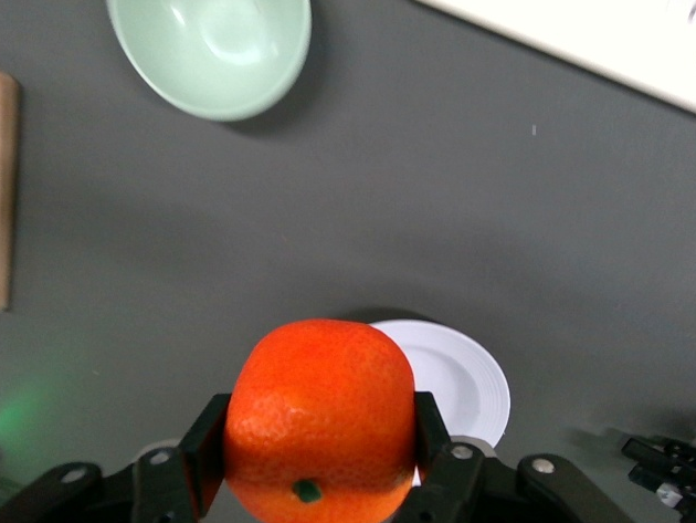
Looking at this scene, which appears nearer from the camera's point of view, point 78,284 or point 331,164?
point 331,164

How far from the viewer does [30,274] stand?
1.431 feet

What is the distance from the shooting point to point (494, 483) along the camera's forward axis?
105 mm

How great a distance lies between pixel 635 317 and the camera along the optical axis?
421 mm

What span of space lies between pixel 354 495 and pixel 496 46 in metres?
0.34

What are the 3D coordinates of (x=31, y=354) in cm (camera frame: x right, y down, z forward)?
(-35.4, 10.4, 47.6)

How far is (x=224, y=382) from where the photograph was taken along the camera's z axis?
0.48 m

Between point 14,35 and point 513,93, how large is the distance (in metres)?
0.41

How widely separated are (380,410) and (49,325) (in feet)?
1.53

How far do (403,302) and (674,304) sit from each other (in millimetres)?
265

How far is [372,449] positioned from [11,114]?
1.382 feet

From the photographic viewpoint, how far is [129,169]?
0.39m

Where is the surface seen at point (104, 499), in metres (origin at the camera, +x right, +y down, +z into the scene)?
(-0.059, 0.058, 0.103)

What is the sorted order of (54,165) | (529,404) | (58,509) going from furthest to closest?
(529,404)
(54,165)
(58,509)

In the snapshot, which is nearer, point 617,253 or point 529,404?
point 617,253

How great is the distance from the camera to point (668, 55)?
326 millimetres

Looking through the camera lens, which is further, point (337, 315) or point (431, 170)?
point (337, 315)

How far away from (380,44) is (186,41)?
15.1cm

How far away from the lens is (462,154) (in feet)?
1.21

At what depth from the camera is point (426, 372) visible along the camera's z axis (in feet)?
1.45

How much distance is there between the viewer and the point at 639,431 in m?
0.47

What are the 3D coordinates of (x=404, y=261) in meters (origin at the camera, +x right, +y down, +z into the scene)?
(0.054, 0.000, 0.411)

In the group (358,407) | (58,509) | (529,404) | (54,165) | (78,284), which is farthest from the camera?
(529,404)
